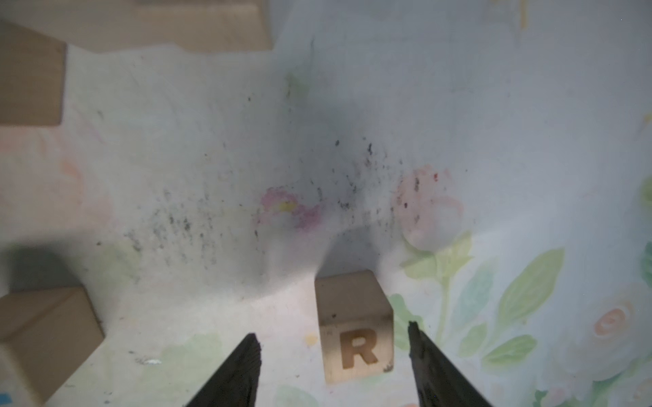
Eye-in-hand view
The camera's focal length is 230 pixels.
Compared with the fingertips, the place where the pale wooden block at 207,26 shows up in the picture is higher.
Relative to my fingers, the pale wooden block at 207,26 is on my left.
